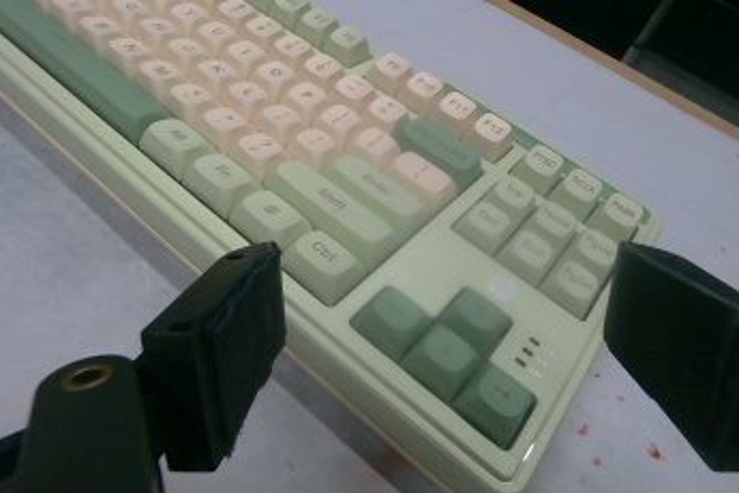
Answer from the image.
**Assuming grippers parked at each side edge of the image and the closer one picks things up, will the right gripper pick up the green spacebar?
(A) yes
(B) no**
(B)

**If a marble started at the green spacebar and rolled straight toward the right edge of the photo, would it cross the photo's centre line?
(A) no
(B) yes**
(B)

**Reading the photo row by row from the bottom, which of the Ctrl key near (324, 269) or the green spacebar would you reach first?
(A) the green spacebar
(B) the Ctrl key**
(B)

